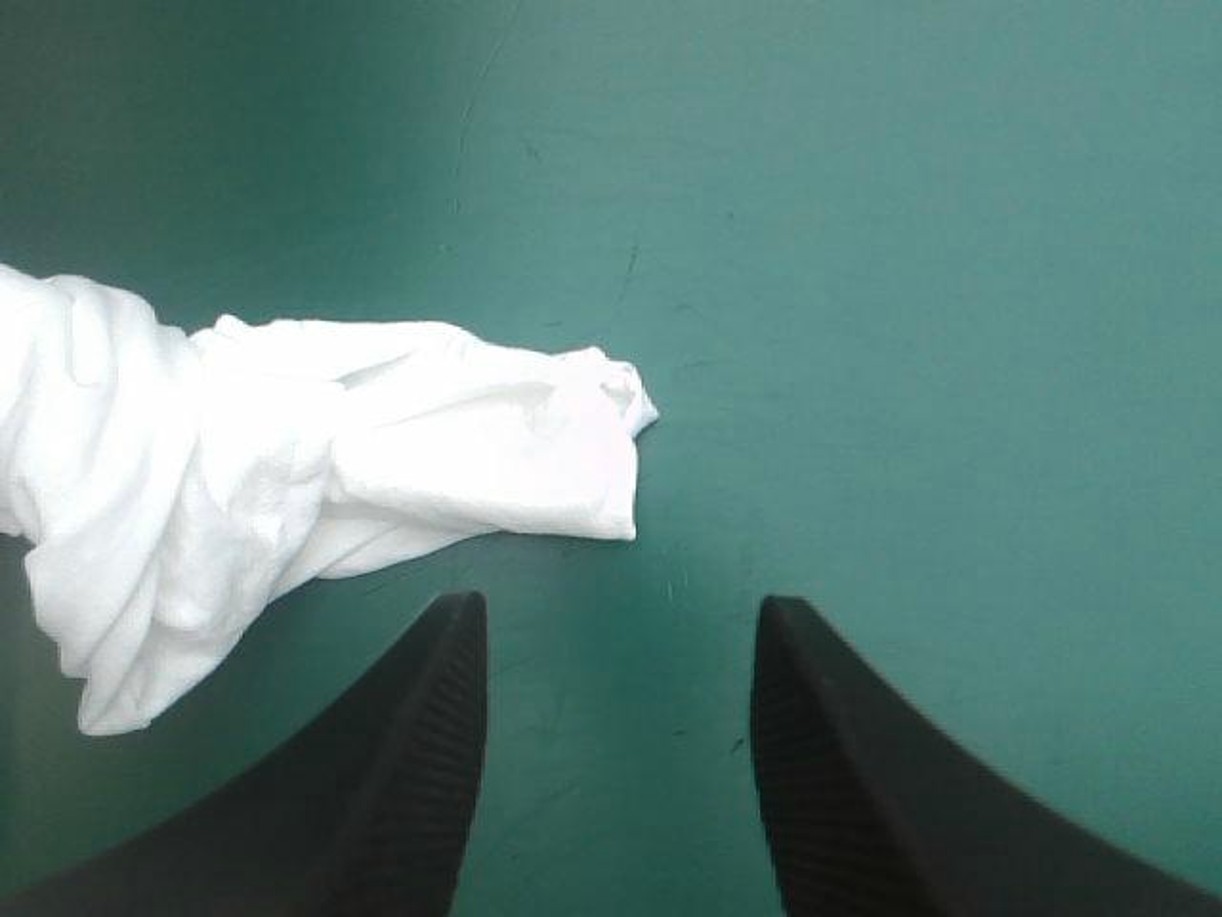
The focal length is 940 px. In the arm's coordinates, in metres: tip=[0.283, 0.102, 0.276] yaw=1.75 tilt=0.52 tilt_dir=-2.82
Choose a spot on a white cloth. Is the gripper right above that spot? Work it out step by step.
White cloth: pixel (337, 488)
Where the gripper would land: (656, 599)
Gap right in the image ≈ -0.106 m
Gap up in the image ≈ 0.036 m
Image right, in the arm's axes = (cos(yaw), sin(yaw)) = (cos(1.75), sin(1.75)) = (-0.178, 0.984)
Image up, in the arm's axes = (-sin(yaw), cos(yaw)) = (-0.984, -0.178)
Move = gap right × image right + gap up × image up = -0.106 × (-0.178, 0.984) + 0.036 × (-0.984, -0.178) = (-0.017, -0.111) m
Goal = tip + move = (0.283, 0.102) + (-0.017, -0.111) = (0.266, -0.009) m
Length of the move = √((-0.017)² + (-0.111)²) = 0.112 m
Lined up (within 0.02 m)? 0.112 ≥ 0.02, so no
